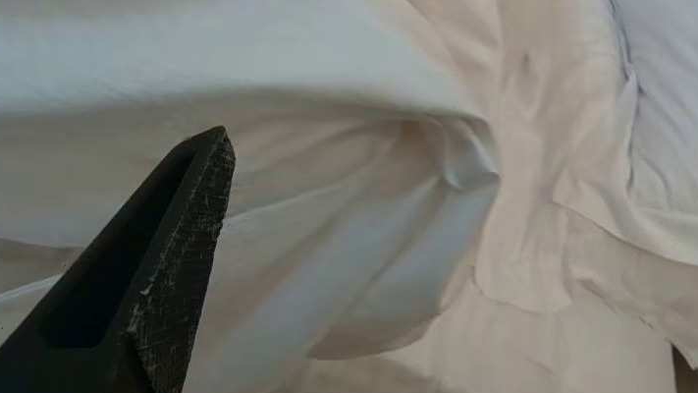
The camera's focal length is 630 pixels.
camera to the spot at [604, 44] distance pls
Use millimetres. 669 millimetres
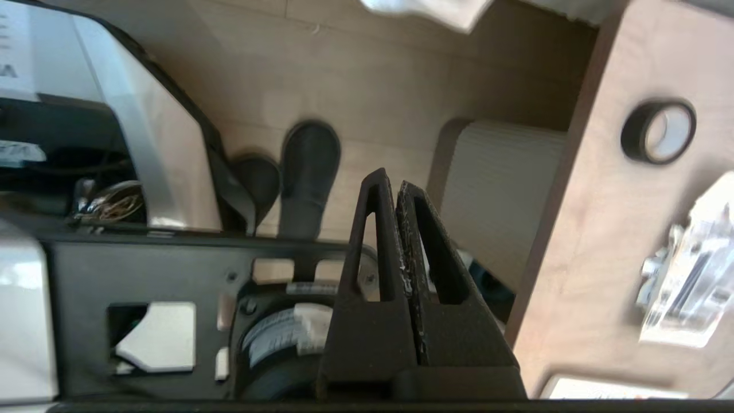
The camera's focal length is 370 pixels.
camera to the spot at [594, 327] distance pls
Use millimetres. 393 millimetres
